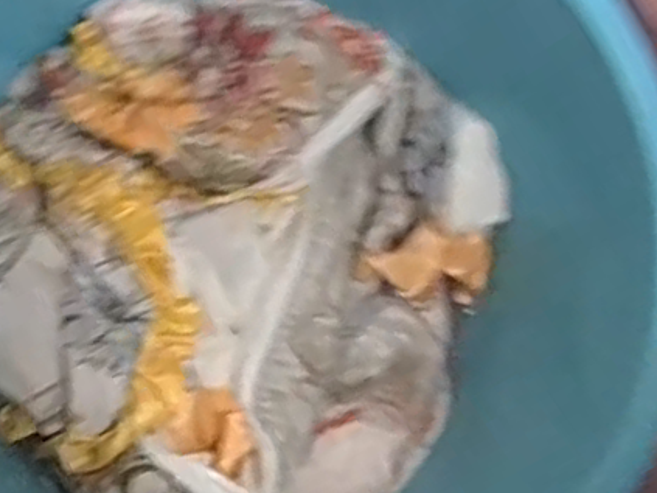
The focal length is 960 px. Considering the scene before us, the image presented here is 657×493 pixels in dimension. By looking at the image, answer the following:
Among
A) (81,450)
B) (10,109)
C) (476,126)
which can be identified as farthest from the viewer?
(476,126)

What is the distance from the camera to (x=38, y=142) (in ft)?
1.68

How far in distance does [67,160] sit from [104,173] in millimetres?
23

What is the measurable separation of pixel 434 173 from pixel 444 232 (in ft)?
0.11

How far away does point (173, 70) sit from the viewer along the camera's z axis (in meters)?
0.52

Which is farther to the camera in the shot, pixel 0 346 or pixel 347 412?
pixel 347 412

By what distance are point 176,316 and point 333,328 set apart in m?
0.10

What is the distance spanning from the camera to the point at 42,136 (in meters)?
0.51

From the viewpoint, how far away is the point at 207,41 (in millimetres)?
542

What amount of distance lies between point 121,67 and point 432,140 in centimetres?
18.9

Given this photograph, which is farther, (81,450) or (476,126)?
(476,126)

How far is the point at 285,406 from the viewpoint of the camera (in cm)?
56.4

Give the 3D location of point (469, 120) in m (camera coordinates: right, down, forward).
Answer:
(0.081, -0.074, 0.588)

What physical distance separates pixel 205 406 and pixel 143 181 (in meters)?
0.13

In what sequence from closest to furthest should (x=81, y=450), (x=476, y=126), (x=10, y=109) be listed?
1. (x=81, y=450)
2. (x=10, y=109)
3. (x=476, y=126)

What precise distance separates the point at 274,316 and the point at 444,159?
5.27 inches

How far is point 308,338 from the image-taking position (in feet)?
1.87

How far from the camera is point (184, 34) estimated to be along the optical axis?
540 mm

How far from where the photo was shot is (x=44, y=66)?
1.680 ft

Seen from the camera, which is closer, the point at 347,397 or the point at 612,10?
the point at 612,10

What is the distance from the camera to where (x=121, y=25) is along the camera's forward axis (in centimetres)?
53.6

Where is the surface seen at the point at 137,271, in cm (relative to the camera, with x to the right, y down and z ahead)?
(-10.3, 1.4, 51.4)

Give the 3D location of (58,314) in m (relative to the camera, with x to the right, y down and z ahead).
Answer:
(-0.145, 0.037, 0.505)
